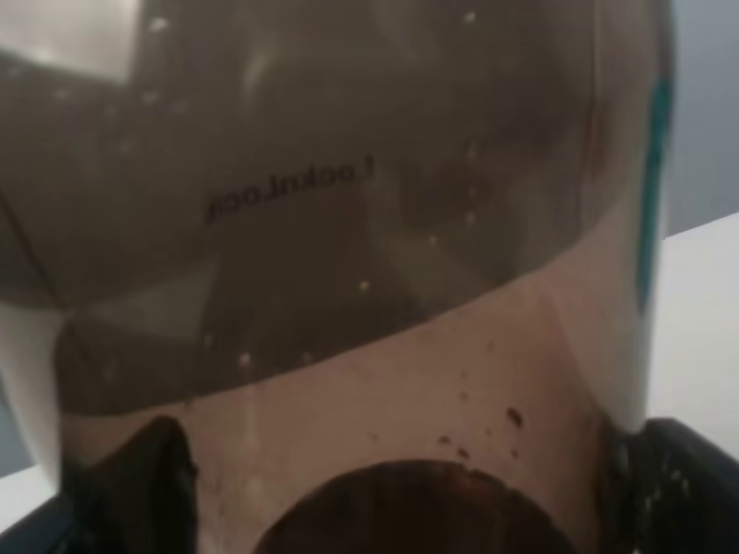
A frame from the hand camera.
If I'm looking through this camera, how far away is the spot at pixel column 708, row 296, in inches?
10.8 in.
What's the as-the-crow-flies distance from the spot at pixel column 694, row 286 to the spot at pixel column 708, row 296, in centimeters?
About 0.8 cm.
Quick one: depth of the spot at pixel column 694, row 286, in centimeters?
The spot at pixel column 694, row 286 sits about 28.2 cm away.
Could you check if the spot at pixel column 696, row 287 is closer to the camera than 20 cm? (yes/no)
no
